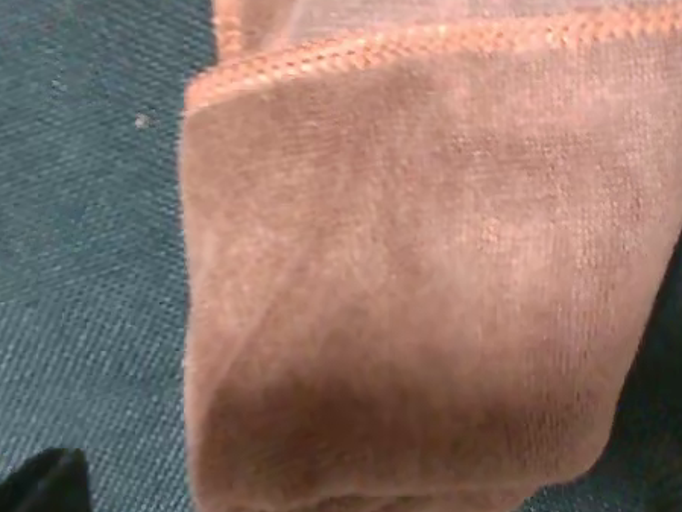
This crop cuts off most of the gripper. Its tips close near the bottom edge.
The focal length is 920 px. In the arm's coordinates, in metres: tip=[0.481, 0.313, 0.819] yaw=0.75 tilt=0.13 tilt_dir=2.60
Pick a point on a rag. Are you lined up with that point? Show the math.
Rag: at (438, 248)
Spot straight below the gripper: (365, 407)
Offset right in the picture ≈ 0.013 m
Offset up in the picture ≈ 0.025 m
Picture right, in the arm's axes = (cos(yaw), sin(yaw)) = (cos(0.75), sin(0.75)) = (0.732, 0.682)
Picture up, in the arm's axes = (-sin(yaw), cos(yaw)) = (-0.682, 0.732)
Move = offset right × picture right + offset up × picture up = 0.013 × (0.732, 0.682) + 0.025 × (-0.682, 0.732) = (-0.008, 0.027) m
New position = tip + move = (0.481, 0.313) + (-0.008, 0.027) = (0.473, 0.340) m
Distance to move = √((-0.008)² + 0.027²) = 0.028 m
Lined up (within 0.02 m)? 0.028 ≥ 0.02, so no
